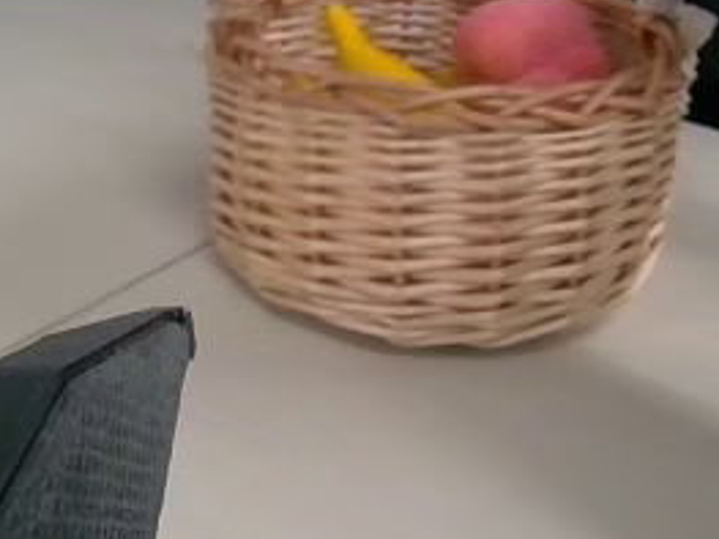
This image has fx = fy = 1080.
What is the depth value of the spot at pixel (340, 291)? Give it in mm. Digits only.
400
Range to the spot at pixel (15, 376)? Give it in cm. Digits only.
7.9
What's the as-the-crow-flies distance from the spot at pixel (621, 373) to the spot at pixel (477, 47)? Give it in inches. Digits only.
6.5
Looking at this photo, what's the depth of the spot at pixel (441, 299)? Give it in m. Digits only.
0.395
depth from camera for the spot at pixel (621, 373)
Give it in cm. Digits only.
42.7
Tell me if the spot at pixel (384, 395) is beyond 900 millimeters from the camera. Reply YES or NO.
NO
